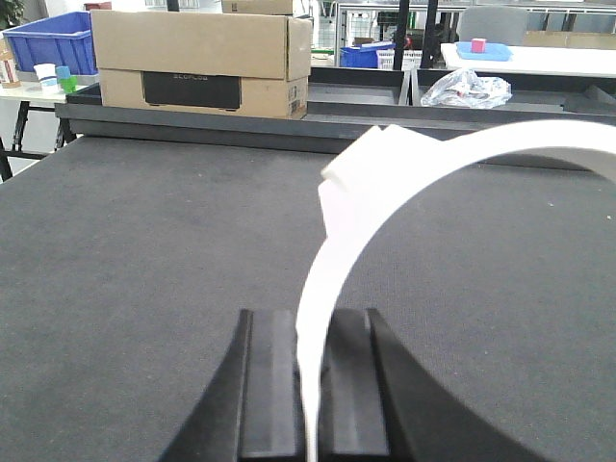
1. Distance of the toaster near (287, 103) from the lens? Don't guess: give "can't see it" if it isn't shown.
can't see it
2. At which pixel can you see the cardboard box, and how far away, in inches? Don't guess: give "can't see it" if it isn't shown.
(202, 59), 43.5 inches
3. Quick one: depth of point (115, 430)?
About 18.5 inches from the camera.
4. Can you see whether point (258, 82) or point (471, 413) is farther from the camera?
That's point (258, 82).
